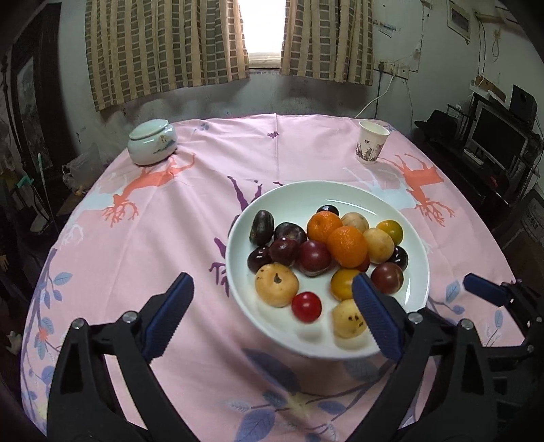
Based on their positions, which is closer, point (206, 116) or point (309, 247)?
point (309, 247)

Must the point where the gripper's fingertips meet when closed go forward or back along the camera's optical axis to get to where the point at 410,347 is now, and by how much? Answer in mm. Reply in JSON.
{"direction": "back", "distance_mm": 80}

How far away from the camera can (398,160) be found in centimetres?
42.9

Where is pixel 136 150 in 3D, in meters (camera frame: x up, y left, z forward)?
(0.157, 0.325, 0.407)

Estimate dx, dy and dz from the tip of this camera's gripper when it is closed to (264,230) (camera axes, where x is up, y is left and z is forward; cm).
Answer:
(1.8, 0.8, 10.8)

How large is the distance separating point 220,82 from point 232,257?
90.5 centimetres

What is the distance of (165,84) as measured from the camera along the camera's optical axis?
769 millimetres

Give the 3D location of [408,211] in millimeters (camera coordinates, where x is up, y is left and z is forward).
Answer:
(8, -241, 312)

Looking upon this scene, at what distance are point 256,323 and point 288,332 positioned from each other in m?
0.04

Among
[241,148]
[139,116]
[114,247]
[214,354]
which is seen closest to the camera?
[214,354]

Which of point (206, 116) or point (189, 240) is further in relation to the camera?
point (206, 116)

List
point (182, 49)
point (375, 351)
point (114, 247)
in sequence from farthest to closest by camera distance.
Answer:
point (182, 49)
point (114, 247)
point (375, 351)

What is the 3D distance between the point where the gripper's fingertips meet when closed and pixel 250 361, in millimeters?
115

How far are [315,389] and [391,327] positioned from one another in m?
0.15

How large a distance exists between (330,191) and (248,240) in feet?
0.50

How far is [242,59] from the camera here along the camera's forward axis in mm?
792

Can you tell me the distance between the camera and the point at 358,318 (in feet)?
0.54

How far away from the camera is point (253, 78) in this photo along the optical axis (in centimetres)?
89.6

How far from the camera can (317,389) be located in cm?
14.8

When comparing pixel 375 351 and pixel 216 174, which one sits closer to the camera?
pixel 375 351

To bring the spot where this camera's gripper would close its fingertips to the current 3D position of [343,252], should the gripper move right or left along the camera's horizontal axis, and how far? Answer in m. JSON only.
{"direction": "right", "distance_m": 0.071}

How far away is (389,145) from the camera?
48.6 cm

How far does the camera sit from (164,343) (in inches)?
2.83

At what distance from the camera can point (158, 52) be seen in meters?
0.66

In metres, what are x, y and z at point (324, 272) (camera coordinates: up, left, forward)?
(-0.068, -0.064, 0.240)

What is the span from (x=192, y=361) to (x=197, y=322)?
46 mm

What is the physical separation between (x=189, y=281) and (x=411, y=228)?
0.939ft
